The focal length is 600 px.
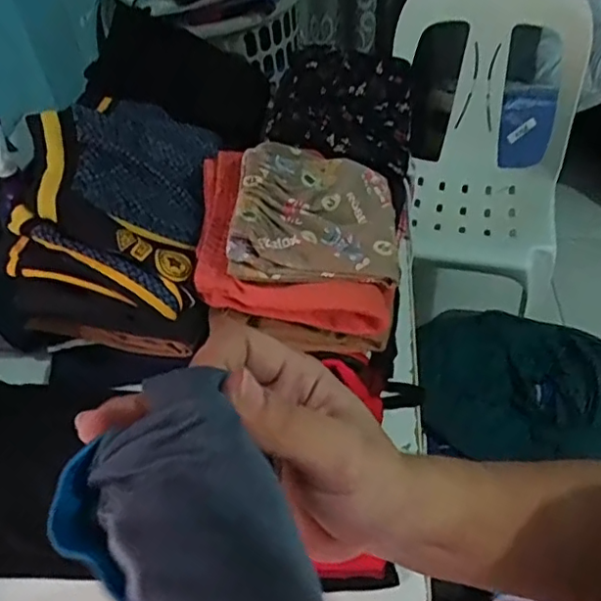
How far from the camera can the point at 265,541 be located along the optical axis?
0.165 metres

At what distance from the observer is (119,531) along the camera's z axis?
0.157m

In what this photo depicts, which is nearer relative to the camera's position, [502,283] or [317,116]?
[317,116]

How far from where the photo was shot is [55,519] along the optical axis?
0.167 meters

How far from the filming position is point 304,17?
63.27 inches

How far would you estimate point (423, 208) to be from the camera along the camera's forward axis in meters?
1.282

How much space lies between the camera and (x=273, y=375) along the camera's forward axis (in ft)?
0.715

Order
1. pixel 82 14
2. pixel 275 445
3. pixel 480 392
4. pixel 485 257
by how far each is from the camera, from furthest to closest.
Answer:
pixel 485 257 > pixel 82 14 > pixel 480 392 > pixel 275 445

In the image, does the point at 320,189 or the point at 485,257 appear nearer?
the point at 320,189

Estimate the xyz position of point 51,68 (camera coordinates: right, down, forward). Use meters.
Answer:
(-0.458, -0.427, 1.107)

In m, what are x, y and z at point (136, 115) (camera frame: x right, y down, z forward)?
(-0.189, -0.214, 0.696)

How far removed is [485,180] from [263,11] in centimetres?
60.9

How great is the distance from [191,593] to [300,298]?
1.495 ft

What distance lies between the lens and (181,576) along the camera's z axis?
0.481 feet

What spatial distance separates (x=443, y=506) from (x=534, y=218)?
3.729ft

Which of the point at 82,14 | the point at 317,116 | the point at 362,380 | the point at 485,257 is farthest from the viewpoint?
the point at 485,257

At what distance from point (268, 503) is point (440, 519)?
0.101 m

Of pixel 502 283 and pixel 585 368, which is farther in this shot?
pixel 502 283

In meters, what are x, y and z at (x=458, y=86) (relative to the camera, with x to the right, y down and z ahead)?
(0.333, -0.450, 1.269)

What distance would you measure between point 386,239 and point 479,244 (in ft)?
2.195

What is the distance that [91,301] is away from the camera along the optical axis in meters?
0.626

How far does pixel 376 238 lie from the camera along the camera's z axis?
0.638 m

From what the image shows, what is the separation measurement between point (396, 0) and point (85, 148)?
1.043 meters
